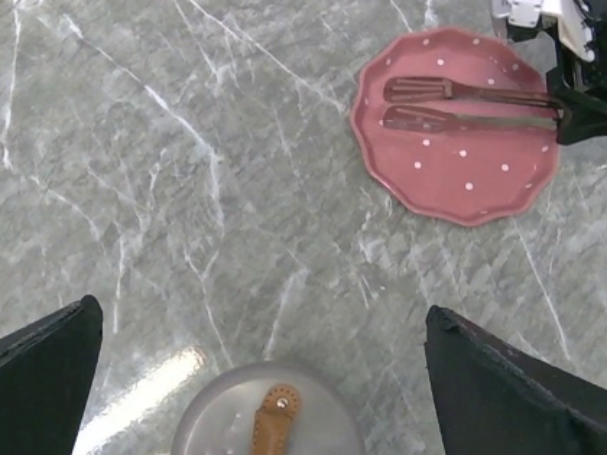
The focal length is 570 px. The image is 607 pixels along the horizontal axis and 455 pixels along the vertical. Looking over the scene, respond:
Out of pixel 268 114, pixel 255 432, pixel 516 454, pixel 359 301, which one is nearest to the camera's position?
pixel 516 454

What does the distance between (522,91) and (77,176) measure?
0.423 metres

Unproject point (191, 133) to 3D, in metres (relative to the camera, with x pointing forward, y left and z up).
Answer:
(0.519, 0.103, 0.086)

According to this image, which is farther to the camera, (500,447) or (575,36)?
(575,36)

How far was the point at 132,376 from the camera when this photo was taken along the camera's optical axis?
45.4cm

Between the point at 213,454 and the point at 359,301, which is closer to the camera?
the point at 213,454

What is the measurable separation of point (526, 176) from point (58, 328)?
19.29 inches

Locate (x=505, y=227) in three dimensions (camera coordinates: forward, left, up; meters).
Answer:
(0.525, -0.185, 0.000)

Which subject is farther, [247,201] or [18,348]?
[247,201]

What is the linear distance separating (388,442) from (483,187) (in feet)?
0.795

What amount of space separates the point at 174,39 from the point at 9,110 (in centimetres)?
16.5

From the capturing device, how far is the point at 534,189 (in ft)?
1.687

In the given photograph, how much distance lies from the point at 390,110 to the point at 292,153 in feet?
0.332

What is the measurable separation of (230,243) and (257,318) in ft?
0.230

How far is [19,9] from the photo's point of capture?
53.7cm

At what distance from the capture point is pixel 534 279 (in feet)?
1.686

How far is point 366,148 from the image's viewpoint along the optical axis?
0.510 metres

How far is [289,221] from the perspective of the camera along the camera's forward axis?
1.657ft

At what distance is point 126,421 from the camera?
44.3cm

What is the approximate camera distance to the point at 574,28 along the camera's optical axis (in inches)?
15.79

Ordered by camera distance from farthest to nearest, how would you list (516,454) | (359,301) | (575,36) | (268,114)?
(268,114), (359,301), (575,36), (516,454)

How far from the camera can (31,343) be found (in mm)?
108

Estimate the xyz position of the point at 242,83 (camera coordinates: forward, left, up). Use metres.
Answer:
(0.539, 0.058, 0.136)
